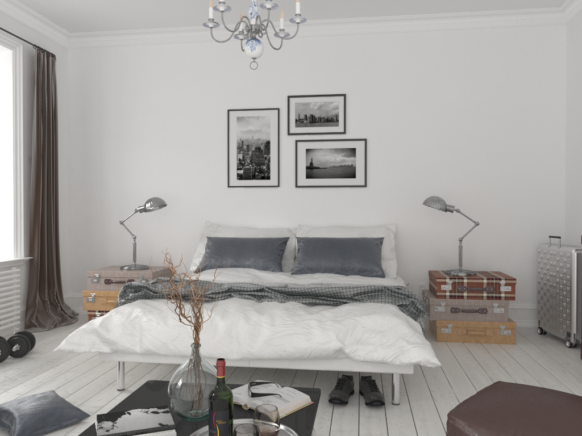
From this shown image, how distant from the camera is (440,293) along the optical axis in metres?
4.29

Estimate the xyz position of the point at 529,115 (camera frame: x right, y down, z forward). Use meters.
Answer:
(2.29, -0.99, 4.84)

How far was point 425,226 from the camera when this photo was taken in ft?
16.4

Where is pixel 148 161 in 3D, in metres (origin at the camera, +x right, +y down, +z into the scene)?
(-1.53, -0.60, 5.38)

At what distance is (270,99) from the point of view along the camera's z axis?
519 cm

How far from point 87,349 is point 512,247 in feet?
12.7

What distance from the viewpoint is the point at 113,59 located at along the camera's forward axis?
17.8 feet

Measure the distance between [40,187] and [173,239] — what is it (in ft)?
4.49

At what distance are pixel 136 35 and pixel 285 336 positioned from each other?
397cm

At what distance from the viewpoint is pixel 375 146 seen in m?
5.05

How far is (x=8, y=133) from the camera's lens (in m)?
4.70

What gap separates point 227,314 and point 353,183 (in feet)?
8.18

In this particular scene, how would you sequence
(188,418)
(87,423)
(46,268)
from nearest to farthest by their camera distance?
(188,418) → (87,423) → (46,268)

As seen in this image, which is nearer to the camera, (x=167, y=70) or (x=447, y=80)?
(x=447, y=80)

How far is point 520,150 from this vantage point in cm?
486

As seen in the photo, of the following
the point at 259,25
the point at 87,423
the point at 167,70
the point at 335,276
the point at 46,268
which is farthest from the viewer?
the point at 167,70

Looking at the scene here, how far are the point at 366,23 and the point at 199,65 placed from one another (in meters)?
1.76

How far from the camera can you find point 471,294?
425cm

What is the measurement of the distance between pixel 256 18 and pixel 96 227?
11.5ft

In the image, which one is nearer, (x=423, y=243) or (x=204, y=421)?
(x=204, y=421)

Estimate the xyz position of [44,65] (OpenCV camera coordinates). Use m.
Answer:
(-2.41, -1.49, 4.92)

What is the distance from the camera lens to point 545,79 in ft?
15.8

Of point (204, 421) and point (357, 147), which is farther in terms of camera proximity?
point (357, 147)
